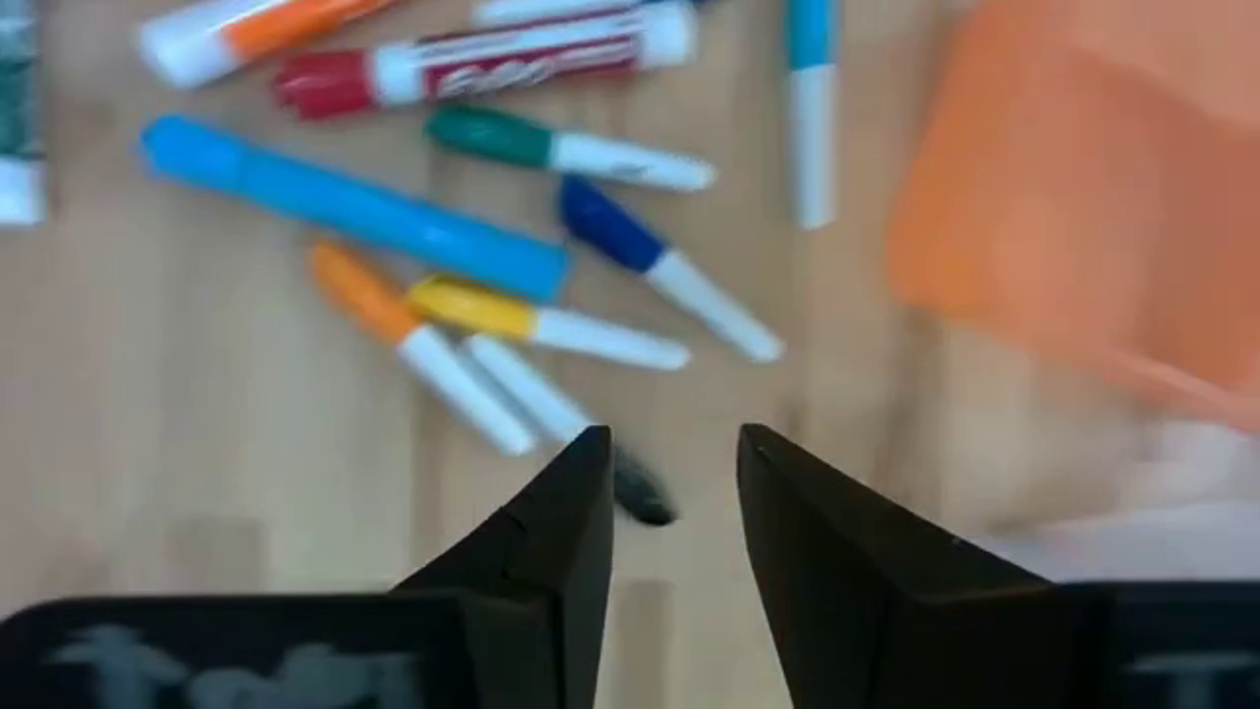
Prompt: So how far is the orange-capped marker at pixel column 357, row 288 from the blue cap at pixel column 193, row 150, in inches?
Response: ~2.2 inches

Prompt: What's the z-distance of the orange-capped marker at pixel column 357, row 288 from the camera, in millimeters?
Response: ~186 millimeters

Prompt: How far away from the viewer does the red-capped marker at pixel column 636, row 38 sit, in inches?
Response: ~7.4 inches

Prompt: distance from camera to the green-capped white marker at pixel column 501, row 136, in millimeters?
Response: ~191 millimeters

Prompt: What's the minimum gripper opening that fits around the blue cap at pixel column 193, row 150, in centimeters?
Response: ~1.6 centimeters

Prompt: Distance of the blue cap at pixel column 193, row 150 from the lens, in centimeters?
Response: ~17.2 centimeters

